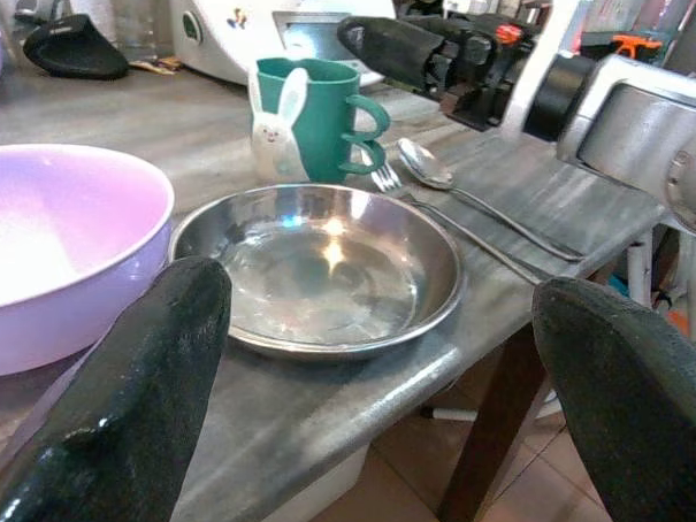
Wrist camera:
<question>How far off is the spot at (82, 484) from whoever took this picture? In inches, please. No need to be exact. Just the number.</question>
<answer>2</answer>
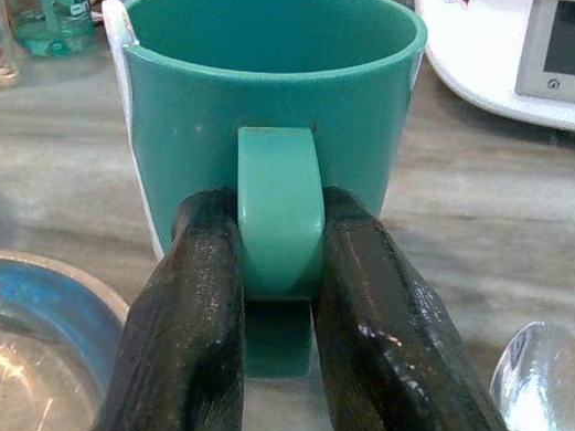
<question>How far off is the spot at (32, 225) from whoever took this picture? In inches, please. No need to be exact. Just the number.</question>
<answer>8</answer>
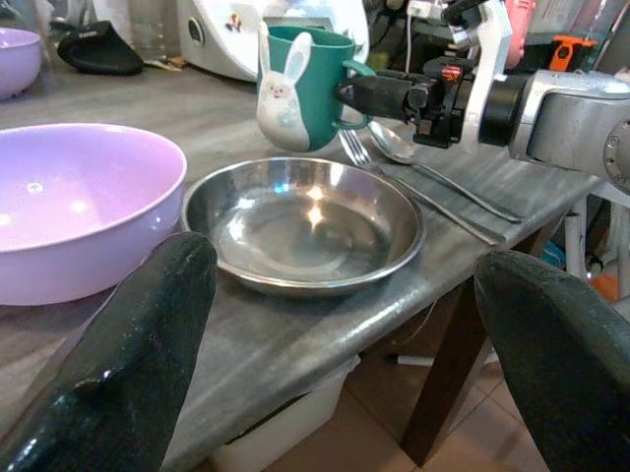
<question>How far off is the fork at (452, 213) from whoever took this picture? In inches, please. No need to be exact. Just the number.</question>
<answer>13</answer>
